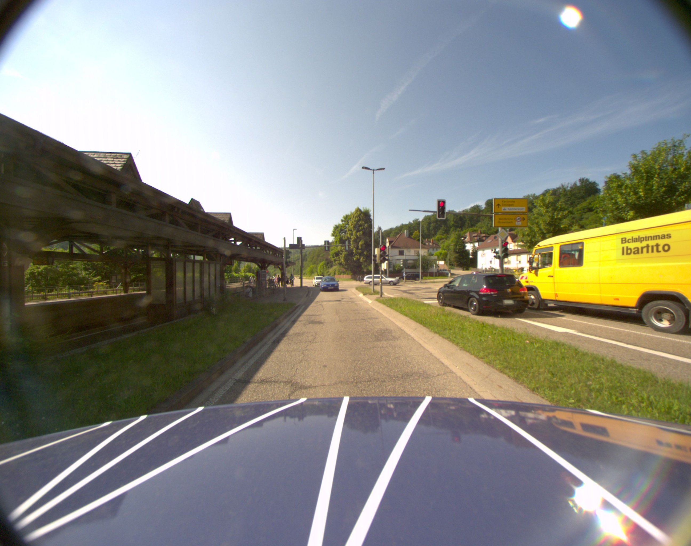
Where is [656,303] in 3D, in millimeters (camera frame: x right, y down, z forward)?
(7667, 695, 6012)

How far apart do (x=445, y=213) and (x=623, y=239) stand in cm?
1047

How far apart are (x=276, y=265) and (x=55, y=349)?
27.0m

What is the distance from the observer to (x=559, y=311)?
31.3ft

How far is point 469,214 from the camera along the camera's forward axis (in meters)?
16.4

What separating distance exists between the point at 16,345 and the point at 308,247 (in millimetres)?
28538

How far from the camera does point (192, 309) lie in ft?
31.4

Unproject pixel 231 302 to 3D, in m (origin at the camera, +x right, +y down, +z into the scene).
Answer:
(-5.67, 1.31, 11.95)

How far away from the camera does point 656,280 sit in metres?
5.65

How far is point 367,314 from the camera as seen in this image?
995cm

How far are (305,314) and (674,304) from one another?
34.7ft

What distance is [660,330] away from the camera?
563cm

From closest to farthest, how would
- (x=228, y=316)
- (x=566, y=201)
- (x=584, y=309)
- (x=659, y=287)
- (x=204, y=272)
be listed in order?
(x=659, y=287) < (x=584, y=309) < (x=228, y=316) < (x=204, y=272) < (x=566, y=201)

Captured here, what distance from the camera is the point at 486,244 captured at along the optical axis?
6731cm

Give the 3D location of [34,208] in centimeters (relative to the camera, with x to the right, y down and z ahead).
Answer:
(-518, -111, 403)

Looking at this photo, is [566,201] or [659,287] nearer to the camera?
[659,287]

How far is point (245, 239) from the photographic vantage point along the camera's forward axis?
1980cm

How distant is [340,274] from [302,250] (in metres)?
41.7

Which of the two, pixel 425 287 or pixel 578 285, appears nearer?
pixel 578 285

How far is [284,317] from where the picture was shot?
9.28 m

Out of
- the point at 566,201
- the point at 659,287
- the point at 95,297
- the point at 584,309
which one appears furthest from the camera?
the point at 566,201

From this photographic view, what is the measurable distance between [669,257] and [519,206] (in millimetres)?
12278

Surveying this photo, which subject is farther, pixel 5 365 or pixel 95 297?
pixel 95 297
